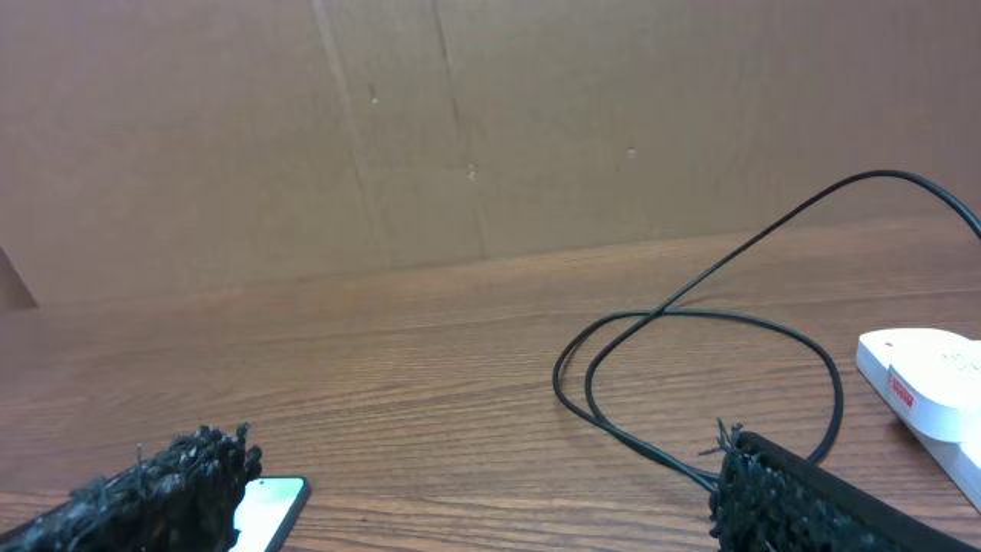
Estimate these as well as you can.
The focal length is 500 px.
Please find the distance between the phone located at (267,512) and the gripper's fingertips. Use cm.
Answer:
30.0 centimeters.
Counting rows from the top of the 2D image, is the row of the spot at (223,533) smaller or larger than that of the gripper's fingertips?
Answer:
Larger.
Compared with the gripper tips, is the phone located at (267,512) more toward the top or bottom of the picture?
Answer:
Bottom.
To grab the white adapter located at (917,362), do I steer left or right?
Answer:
Right.
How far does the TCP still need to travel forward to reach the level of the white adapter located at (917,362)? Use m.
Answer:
0.154 meters.
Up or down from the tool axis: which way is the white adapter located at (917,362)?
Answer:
Down.
